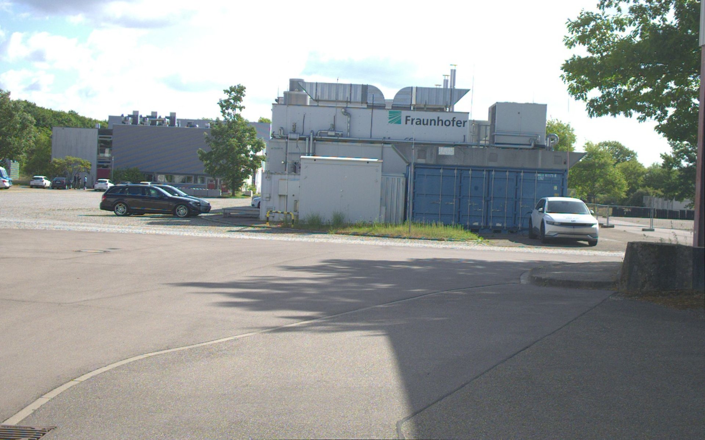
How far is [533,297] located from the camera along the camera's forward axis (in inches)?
741

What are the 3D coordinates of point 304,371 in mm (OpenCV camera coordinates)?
(-385, 1326, 10745)

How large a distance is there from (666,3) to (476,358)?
22.9m

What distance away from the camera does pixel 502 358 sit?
1154cm

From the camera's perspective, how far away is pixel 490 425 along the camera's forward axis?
8286 millimetres

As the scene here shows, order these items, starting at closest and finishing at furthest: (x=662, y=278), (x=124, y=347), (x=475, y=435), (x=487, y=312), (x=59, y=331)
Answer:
(x=475, y=435) < (x=124, y=347) < (x=59, y=331) < (x=487, y=312) < (x=662, y=278)

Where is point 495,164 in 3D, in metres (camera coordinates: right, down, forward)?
(5.57, -1.97, 48.35)

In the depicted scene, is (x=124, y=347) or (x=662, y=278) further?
(x=662, y=278)

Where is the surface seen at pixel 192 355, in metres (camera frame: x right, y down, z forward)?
(-1.47, 1.30, 11.72)

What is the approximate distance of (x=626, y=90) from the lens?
30.4 metres

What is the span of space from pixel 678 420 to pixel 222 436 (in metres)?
3.14

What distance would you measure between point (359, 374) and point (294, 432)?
2.54 m

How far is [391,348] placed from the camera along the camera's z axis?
480 inches

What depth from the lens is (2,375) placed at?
10.1 meters

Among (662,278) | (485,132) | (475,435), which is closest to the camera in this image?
(475,435)

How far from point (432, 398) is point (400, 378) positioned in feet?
3.60

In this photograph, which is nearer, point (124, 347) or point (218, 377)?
point (218, 377)

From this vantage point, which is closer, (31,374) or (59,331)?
(31,374)

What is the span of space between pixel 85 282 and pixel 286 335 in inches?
216

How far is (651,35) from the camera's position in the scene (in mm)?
29559

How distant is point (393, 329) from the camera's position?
14262 mm

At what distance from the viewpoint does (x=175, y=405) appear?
29.8 ft

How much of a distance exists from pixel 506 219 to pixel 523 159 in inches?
93.4
